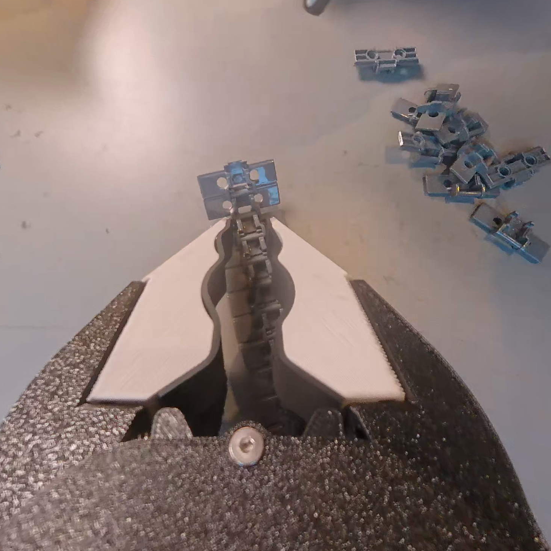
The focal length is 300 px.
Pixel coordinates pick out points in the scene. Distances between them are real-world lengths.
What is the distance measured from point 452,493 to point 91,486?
56 mm

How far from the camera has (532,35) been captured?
0.624 feet

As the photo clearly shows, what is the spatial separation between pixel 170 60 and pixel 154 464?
0.206 metres

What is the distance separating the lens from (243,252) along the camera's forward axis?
147 mm

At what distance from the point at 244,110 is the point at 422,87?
4.20 inches

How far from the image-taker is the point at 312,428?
61 mm

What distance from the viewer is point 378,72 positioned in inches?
7.00

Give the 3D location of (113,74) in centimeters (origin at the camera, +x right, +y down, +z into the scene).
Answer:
(-9.7, -12.1, 16.6)

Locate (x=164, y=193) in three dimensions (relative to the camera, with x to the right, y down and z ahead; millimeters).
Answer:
(-61, -45, 156)

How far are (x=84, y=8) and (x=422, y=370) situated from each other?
0.875 ft

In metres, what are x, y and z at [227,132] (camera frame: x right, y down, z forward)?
(-0.028, -0.082, 0.165)

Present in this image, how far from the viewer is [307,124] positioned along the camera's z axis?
0.170 metres

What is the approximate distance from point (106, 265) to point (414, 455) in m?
0.146

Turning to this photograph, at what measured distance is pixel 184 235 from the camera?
0.153m

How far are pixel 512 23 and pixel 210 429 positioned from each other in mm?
294

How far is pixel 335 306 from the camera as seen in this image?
0.089 m

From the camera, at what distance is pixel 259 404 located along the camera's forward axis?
0.466ft

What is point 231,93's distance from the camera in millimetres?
170
